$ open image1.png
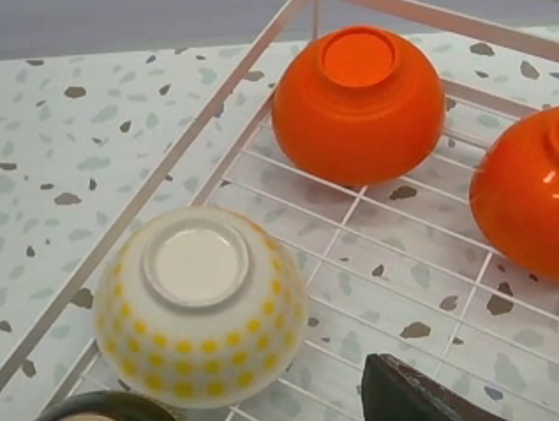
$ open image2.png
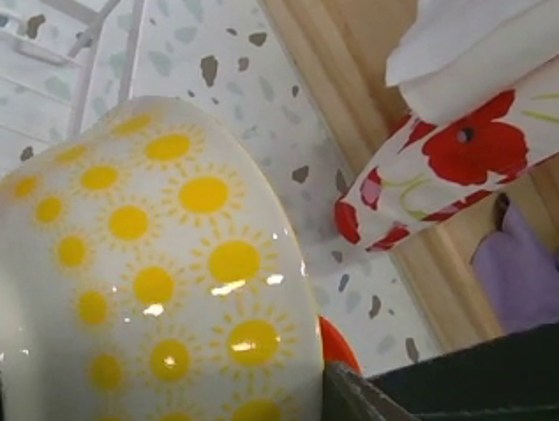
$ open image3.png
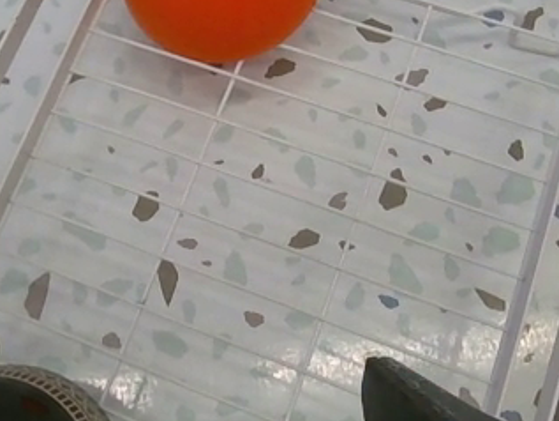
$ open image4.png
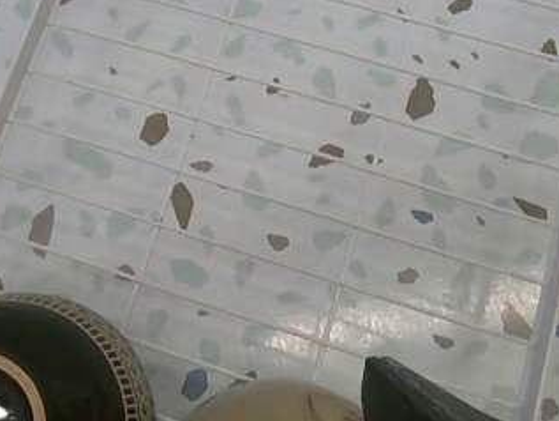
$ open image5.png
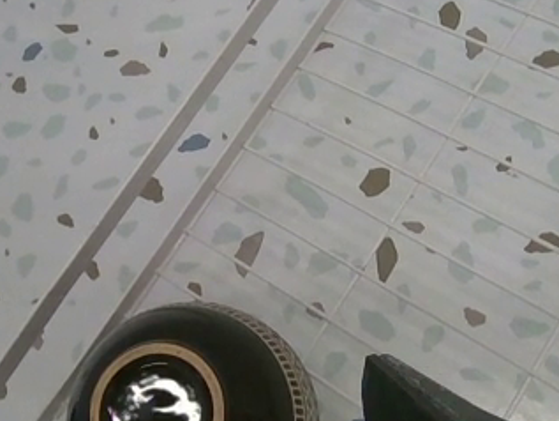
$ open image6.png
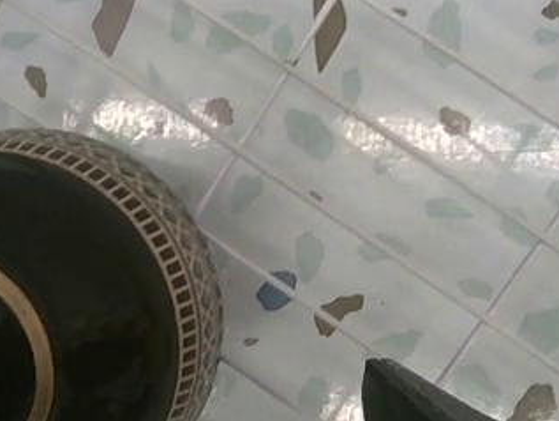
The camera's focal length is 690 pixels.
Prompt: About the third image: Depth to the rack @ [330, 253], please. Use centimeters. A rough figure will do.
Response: 39

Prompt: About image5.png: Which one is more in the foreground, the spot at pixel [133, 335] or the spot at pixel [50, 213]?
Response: spot at pixel [133, 335]

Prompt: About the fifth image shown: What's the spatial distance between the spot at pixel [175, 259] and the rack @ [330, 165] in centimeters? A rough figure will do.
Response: 10

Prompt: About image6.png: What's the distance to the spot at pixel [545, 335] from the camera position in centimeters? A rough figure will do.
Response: 24

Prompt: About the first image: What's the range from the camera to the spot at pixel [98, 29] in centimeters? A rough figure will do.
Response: 62

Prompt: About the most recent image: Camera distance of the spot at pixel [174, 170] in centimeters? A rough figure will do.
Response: 24

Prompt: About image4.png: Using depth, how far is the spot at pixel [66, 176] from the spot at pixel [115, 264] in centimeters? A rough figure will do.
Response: 6

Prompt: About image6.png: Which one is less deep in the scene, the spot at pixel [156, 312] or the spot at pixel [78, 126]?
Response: spot at pixel [156, 312]

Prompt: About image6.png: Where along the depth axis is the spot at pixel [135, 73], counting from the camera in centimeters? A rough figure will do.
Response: 24

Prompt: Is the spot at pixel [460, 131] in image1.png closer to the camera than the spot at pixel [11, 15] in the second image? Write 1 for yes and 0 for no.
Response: 0

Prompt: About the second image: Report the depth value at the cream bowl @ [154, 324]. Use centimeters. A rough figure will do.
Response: 13

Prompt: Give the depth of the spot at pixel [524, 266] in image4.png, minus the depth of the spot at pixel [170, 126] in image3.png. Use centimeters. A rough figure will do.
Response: -6

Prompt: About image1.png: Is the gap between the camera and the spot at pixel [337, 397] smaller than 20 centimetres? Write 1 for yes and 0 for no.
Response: 0

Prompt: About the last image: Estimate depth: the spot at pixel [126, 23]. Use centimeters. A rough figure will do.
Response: 24

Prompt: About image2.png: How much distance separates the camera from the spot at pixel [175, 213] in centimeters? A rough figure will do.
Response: 14

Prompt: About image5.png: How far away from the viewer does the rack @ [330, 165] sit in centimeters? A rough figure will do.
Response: 40

